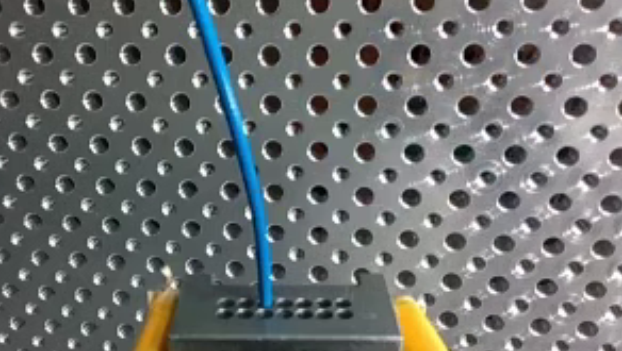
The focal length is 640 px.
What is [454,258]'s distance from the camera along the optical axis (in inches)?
11.34

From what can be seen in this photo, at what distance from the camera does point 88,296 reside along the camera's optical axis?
0.323 metres

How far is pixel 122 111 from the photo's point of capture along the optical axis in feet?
0.930

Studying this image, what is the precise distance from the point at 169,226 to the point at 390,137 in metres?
0.111

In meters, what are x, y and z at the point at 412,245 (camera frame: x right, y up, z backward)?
(0.046, -0.032, -0.290)

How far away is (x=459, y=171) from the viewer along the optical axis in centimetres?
27.5

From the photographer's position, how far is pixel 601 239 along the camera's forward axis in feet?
0.913

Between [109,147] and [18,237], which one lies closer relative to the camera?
[109,147]

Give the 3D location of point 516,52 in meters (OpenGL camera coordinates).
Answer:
(0.079, 0.047, -0.257)

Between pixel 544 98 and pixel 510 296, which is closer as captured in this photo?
pixel 544 98

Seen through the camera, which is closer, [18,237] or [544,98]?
[544,98]

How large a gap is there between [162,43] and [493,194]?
15.3cm

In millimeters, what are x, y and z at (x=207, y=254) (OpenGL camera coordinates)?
(-49, -38, -302)

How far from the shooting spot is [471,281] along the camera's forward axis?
0.291 metres

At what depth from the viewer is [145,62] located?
275 millimetres

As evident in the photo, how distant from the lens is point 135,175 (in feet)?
0.961

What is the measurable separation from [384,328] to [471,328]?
20.2 cm

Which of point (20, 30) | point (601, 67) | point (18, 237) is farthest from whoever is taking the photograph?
point (18, 237)

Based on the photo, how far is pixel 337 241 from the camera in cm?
29.2

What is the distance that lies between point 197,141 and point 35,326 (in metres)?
0.143

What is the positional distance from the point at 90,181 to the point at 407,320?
21.3 cm

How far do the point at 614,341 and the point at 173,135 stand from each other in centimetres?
21.8

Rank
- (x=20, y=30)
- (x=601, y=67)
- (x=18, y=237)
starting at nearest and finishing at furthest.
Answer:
(x=601, y=67)
(x=20, y=30)
(x=18, y=237)
